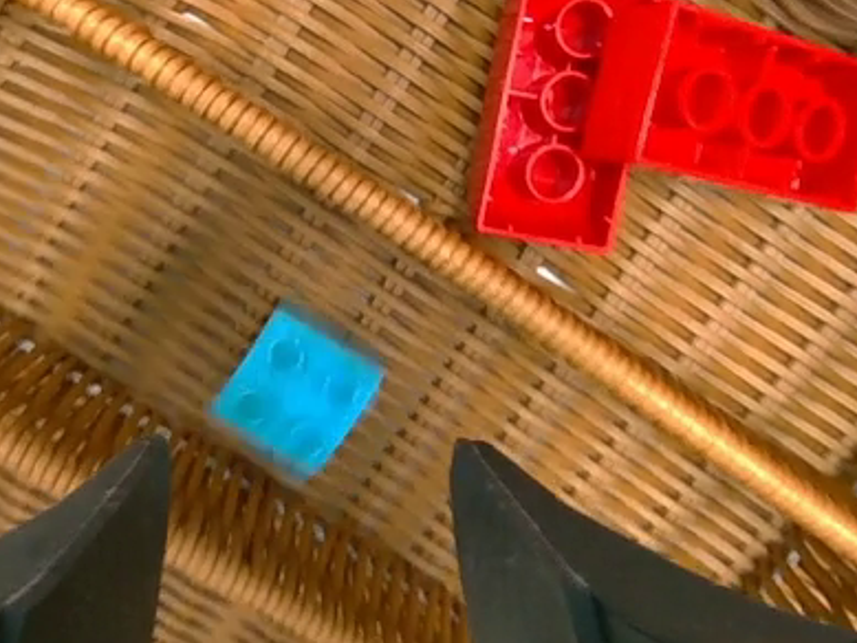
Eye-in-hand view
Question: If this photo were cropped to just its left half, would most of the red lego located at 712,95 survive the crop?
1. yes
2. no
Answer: 2.

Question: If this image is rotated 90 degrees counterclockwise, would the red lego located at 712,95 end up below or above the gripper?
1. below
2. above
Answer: 2.

